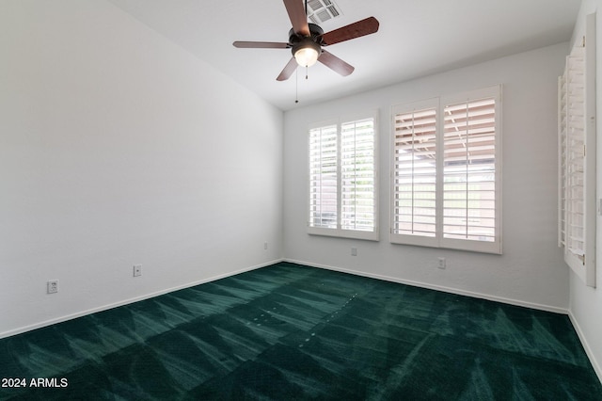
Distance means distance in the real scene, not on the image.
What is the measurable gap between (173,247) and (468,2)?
4043 millimetres

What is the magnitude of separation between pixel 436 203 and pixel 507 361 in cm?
195

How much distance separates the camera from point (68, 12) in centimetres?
261

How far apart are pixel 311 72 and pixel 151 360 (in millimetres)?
3614

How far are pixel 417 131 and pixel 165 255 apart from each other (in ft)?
12.0

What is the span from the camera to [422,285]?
3746 mm

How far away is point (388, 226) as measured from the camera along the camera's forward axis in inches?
159

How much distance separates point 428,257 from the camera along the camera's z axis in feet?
12.2

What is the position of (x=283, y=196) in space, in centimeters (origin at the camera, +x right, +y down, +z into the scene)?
(-33, -8, 532)

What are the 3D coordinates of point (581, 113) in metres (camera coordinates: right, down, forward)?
(2.19, -0.68, 2.15)

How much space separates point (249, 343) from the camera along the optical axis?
228 centimetres

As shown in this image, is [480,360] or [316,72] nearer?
[480,360]

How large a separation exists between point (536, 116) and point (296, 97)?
10.6 ft

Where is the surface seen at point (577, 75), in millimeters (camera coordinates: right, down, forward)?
(2257, -1019, 2262)

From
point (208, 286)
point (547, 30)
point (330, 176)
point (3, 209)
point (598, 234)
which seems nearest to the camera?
point (598, 234)

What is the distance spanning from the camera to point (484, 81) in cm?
335

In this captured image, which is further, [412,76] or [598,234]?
[412,76]

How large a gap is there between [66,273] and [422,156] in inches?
165

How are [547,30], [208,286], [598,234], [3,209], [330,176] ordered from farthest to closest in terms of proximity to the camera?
1. [330,176]
2. [208,286]
3. [547,30]
4. [3,209]
5. [598,234]

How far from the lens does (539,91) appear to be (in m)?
3.05

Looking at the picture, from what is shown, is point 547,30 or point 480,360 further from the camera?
point 547,30

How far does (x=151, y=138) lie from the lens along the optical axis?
328 centimetres

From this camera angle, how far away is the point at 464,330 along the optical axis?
8.27ft
